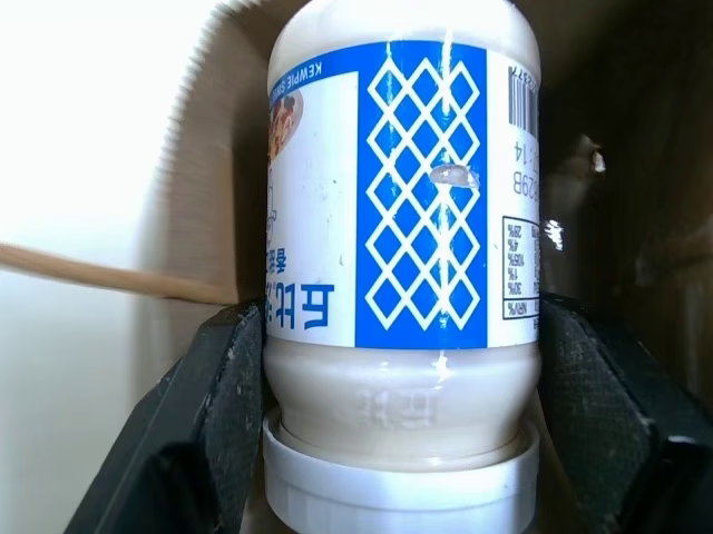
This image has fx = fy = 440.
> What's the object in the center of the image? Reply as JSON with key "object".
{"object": "upside-down bottle"}
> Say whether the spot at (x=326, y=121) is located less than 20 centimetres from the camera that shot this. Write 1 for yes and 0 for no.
1
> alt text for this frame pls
An upside-down white bottle with a blue and white label held between two black gripper fingers.
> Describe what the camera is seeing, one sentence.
A black gripper holds an inverted Kewpie bottle with a white lid, with what looks like a brown box interior behind it.
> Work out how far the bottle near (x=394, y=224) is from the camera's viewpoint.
I'd estimate 7.1 centimetres.
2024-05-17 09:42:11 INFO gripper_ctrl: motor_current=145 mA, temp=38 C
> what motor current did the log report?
The log reported a motor current of 145 mA.
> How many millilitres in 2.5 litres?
There are 2500 millilitres in 2.5 litres.
